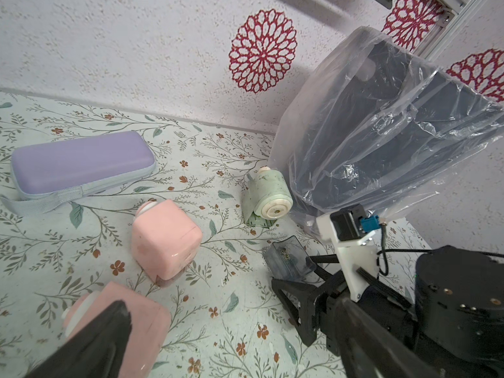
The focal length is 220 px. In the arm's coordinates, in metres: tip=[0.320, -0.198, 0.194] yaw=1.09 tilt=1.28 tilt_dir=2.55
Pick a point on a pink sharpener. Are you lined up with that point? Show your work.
Pink sharpener: at (145, 324)
Spot straight below the gripper: (172, 374)
Gap right in the picture ~ -0.036 m
Gap up in the picture ~ 0.019 m
Picture right, in the arm's axes = (cos(yaw), sin(yaw)) = (cos(1.09), sin(1.09)) = (0.462, 0.887)
Picture up, in the arm's axes = (-sin(yaw), cos(yaw)) = (-0.887, 0.462)
Move = gap right * picture right + gap up * picture up = -0.036 * (0.462, 0.887) + 0.019 * (-0.887, 0.462) = (-0.033, -0.023) m
Goal = tip + move = (0.320, -0.198) + (-0.033, -0.023) = (0.287, -0.221) m
Distance to move = sqrt((-0.033)**2 + (-0.023)**2) = 0.040 m
Lined up (within 0.02 m)? 0.040 >= 0.02, so no
